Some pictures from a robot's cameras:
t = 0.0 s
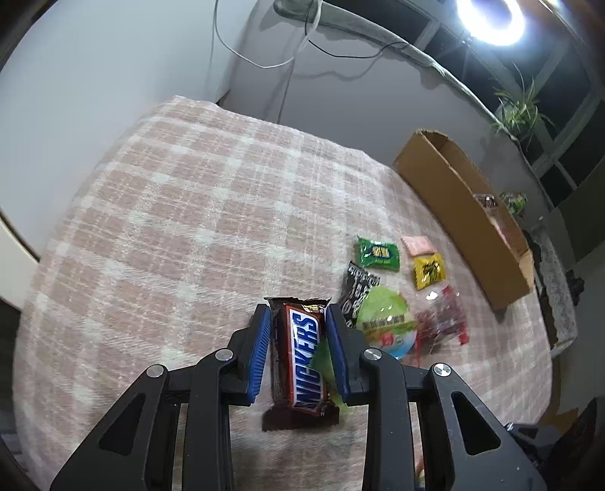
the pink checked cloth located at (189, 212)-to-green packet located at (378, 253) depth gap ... 0.036 m.
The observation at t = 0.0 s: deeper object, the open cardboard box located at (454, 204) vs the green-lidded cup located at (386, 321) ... The open cardboard box.
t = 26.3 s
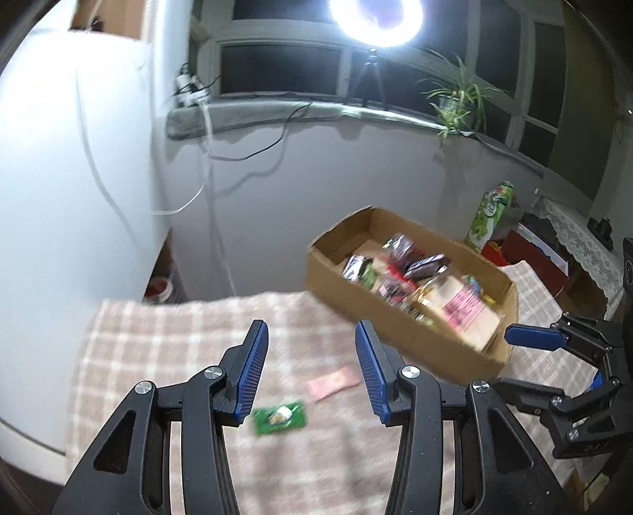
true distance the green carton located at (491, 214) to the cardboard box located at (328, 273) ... 0.869 m.
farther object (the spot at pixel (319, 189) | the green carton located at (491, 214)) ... The green carton located at (491, 214).
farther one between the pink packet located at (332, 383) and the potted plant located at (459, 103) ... The potted plant.
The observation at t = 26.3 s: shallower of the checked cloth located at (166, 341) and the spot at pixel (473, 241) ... The checked cloth located at (166, 341).
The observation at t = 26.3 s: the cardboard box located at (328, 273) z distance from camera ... 0.258 m.
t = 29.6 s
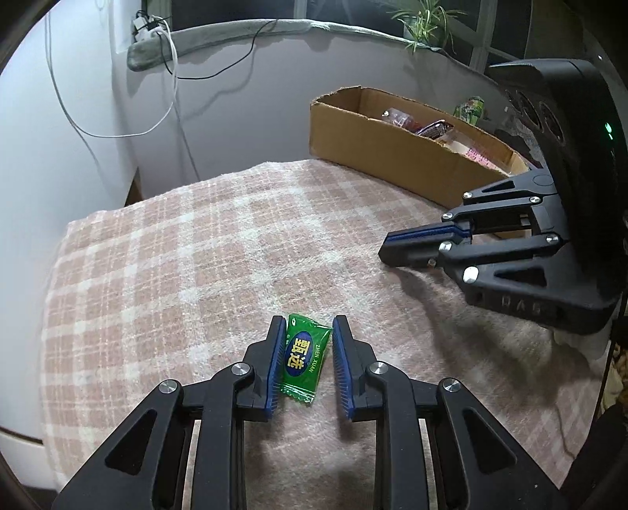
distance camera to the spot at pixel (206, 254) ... 0.157 m.
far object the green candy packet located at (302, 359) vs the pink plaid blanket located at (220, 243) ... The pink plaid blanket.
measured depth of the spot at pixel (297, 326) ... 0.119 m.
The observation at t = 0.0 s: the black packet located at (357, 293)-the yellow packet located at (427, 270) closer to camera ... The black packet.
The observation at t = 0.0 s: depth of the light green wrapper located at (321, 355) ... 0.111 m.
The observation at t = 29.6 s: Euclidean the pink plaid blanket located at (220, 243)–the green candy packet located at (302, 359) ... 0.100 m.
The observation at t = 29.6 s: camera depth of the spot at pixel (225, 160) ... 0.586 m.
